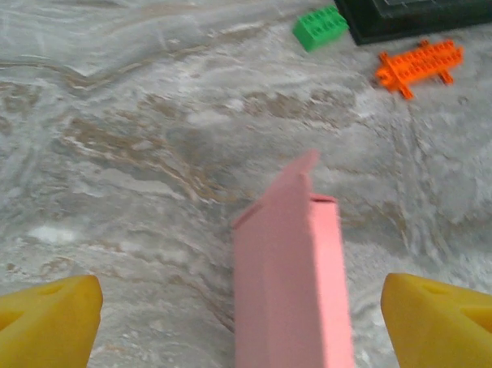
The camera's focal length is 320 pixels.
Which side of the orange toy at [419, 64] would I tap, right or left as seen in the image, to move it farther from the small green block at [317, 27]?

Left.

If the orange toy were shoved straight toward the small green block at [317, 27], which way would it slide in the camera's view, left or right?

Left.

